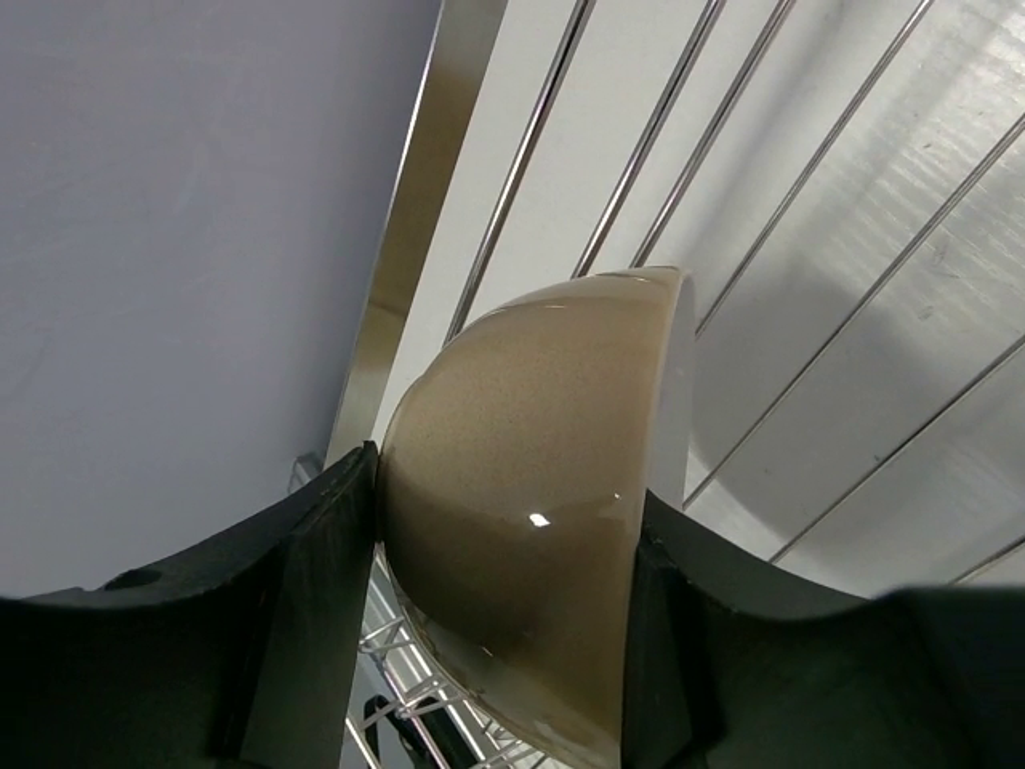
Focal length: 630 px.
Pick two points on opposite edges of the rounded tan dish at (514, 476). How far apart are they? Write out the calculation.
True span ≈ 8.3 cm
Opposite edges: (486, 711), (543, 290)
Span in the image = √((543 − 486)² + (711 − 290)²) = 425 px
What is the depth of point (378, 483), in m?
0.134
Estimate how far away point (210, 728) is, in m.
0.068
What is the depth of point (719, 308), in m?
0.206
